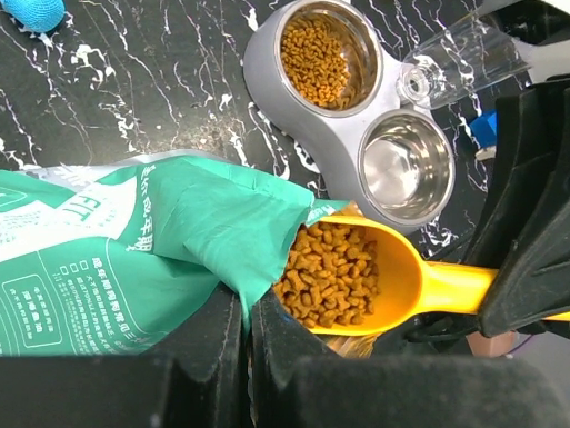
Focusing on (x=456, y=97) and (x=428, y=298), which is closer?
(x=428, y=298)

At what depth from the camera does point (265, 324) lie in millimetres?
95

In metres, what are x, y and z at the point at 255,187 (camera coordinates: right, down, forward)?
(-0.012, -0.011, 0.177)

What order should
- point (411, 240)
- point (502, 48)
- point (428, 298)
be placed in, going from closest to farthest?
1. point (428, 298)
2. point (502, 48)
3. point (411, 240)

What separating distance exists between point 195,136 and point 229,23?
138 mm

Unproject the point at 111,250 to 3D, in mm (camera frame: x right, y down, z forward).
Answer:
(-65, 14, 158)

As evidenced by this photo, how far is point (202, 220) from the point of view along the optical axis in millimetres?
151

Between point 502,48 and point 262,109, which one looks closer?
point 502,48

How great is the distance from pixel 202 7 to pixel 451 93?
11.16 inches

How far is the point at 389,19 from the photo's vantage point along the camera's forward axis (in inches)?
23.02

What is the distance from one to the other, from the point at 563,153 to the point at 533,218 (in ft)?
0.104

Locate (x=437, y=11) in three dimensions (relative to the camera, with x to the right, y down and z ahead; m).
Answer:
(0.208, -0.277, 0.619)

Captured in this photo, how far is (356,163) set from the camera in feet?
1.599

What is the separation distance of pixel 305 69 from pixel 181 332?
458 mm

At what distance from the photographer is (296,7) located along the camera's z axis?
471 millimetres

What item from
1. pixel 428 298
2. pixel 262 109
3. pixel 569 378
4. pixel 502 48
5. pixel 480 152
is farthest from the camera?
pixel 569 378

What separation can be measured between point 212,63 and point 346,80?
0.161 m

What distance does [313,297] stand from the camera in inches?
8.20

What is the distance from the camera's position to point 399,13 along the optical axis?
0.592m

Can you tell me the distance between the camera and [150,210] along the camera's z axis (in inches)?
6.67

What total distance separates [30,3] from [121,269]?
344mm

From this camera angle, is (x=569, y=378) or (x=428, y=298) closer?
(x=428, y=298)

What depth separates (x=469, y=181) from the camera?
62.2 centimetres
